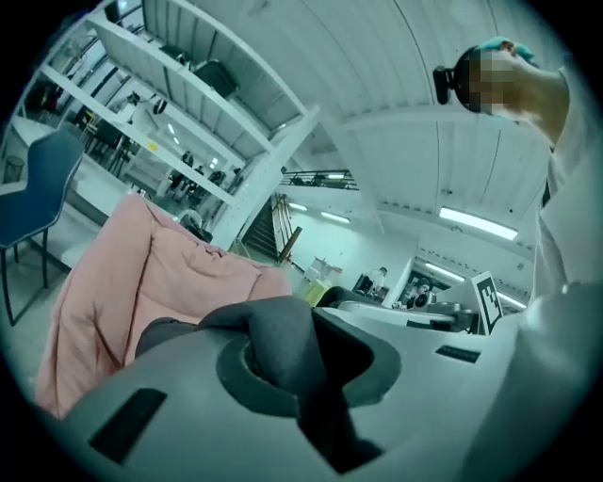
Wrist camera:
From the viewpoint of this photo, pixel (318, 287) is 181.6 cm away.
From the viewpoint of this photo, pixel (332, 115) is 151.2 cm away.
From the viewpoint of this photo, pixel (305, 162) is 659.2 cm away.
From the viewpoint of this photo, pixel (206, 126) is 89.1 cm away.
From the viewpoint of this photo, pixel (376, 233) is 398.6 cm away.
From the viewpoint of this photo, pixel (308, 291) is 186.3 cm away.
